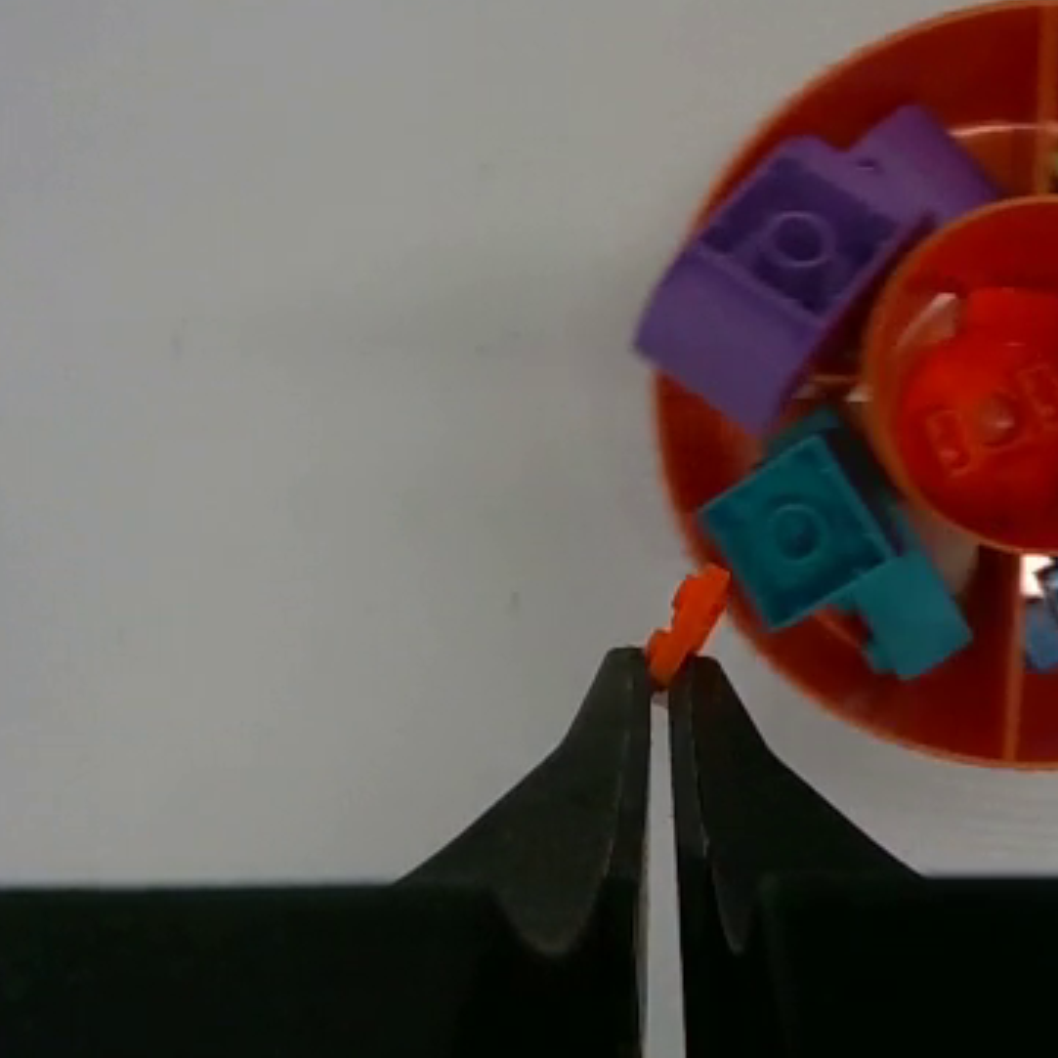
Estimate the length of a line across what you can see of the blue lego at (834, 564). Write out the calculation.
True size ≈ 3.6 cm
Edge pixels: (759, 615), (903, 519)
Size in pixels = √((903 − 759)² + (615 − 519)²) = 173 px
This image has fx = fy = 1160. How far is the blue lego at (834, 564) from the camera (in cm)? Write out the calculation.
Distance from the camera = focal length × true size / size in pixels = 1160 × 3.6 / 173 = 24.1 cm
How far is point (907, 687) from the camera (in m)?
0.256
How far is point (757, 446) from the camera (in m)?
0.260
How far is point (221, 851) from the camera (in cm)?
36.0
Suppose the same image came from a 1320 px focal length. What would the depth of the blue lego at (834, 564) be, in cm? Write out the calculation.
Distance from the camera = focal length × true size / size in pixels = 1320 × 3.6 / 173 = 27.5 cm
